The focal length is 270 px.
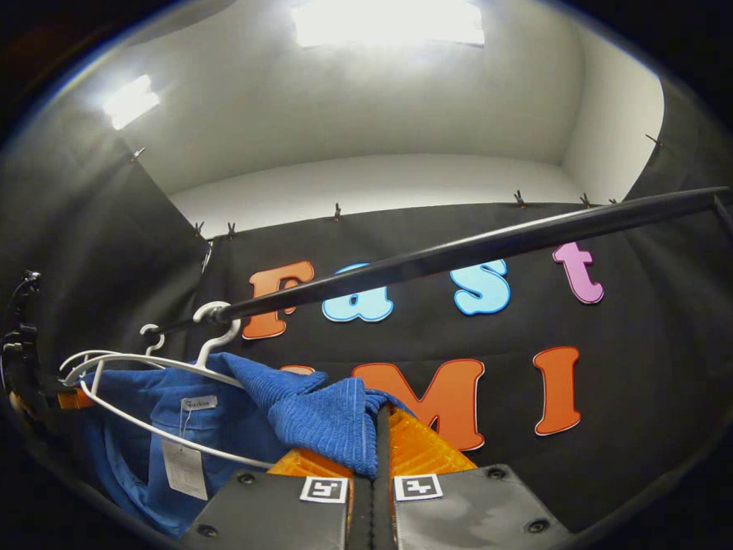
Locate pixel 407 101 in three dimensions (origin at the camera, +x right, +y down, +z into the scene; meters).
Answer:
(0.293, -1.427, 1.509)

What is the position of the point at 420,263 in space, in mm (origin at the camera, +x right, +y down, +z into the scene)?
(35, -9, 166)

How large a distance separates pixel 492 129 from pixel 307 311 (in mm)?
2169

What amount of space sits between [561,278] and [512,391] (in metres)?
0.49

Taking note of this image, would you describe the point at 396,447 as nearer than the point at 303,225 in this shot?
Yes

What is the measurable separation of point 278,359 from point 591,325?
1.03m

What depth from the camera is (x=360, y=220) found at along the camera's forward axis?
3.513 ft

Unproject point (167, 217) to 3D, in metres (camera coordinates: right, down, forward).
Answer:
(-0.815, -0.283, 0.845)

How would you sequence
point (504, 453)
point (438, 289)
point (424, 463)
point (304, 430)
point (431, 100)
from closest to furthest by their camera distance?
point (424, 463) → point (304, 430) → point (504, 453) → point (438, 289) → point (431, 100)

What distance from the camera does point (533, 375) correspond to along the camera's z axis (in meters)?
0.60

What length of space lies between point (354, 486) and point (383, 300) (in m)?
0.75

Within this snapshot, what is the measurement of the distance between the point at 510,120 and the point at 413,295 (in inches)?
80.27

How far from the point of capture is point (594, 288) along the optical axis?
2.383 ft

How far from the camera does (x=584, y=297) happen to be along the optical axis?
713 mm

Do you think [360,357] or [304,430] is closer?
[304,430]

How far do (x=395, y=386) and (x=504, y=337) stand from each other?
35.5 centimetres

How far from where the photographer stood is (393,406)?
123 mm

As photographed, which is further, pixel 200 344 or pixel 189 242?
pixel 189 242

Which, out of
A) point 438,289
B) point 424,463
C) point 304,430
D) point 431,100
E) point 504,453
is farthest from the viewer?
point 431,100

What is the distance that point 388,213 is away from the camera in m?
1.08

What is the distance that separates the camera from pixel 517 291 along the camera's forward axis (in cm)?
76.4

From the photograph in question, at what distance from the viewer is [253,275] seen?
88.5cm

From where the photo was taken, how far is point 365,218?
1.07m
